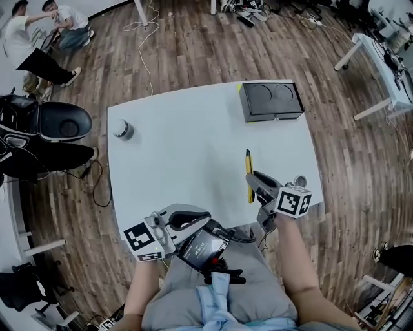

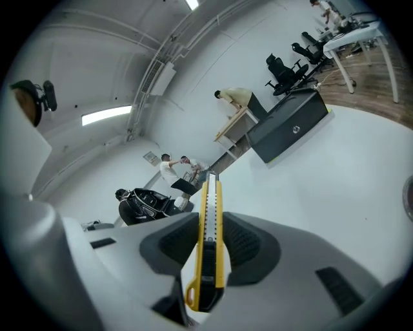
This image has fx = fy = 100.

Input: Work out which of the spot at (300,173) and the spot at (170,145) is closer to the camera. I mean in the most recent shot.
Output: the spot at (300,173)
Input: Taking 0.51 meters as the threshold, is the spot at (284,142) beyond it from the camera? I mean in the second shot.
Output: no
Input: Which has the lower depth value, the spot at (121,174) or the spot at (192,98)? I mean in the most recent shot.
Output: the spot at (121,174)
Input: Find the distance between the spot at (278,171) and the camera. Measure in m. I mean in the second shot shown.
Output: 0.23 meters
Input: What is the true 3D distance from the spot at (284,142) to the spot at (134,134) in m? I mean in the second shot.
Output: 4.03 meters
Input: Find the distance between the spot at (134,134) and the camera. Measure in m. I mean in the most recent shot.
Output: 2.86 meters
